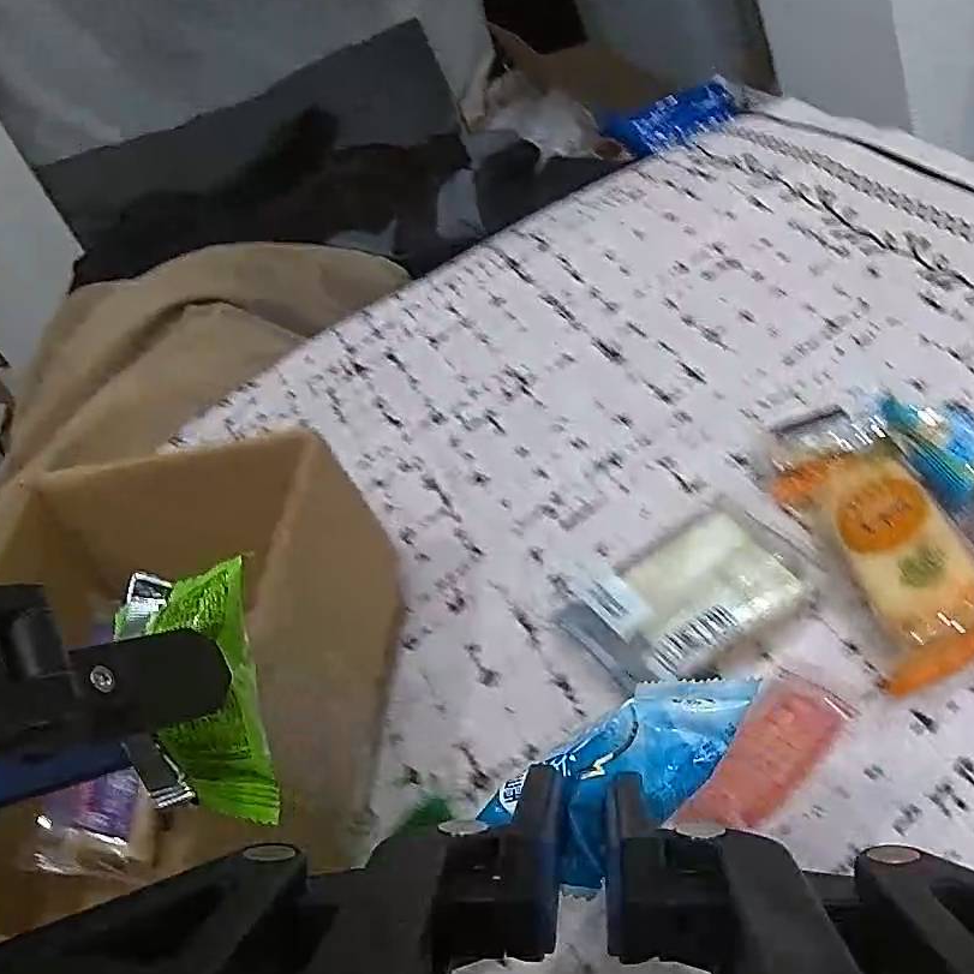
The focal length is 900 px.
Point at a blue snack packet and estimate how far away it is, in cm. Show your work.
Location: (671, 732)
Endpoints: (598, 720), (681, 802)
Size in the image = √((681 - 598)² + (802 - 720)²) = 117 px
True size ≈ 1.8 cm
Depth = focal length × true size / size in the image = 900 × 1.8 / 117 = 13.8 cm
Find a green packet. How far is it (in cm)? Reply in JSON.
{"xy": [217, 747], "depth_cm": 17.4}
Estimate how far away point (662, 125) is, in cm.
109.6
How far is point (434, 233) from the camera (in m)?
1.34
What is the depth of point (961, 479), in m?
0.28
